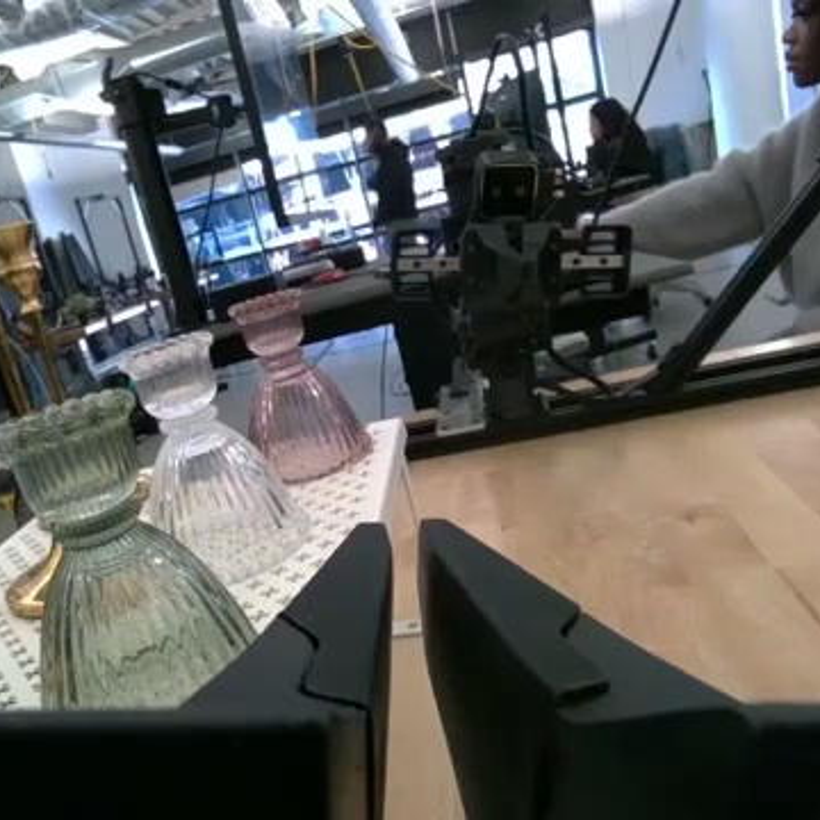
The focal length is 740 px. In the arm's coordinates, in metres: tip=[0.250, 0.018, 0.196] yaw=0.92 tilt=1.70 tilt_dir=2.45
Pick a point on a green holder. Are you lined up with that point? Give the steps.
Green holder: at (96, 568)
Where the gripper would land if lowered straight down: below the picture
Gap right in the picture: about -0.075 m
Gap up in the picture: about 0.071 m
Picture right, in the arm's axes = (cos(yaw), sin(yaw)) = (cos(0.92), sin(0.92)) = (0.606, 0.796)
Picture up, in the arm's axes = (-sin(yaw), cos(yaw)) = (-0.796, 0.606)
Move = gap right * picture right + gap up * picture up = -0.075 * (0.606, 0.796) + 0.071 * (-0.796, 0.606) = (-0.102, -0.017) m
Target = tip + move = (0.250, 0.018) + (-0.102, -0.017) = (0.148, 0.001) m
Distance to move = sqrt((-0.102)^2 + (-0.017)^2) = 0.103 m
Lined up (within 0.02 m)? 0.103 >= 0.02, so no
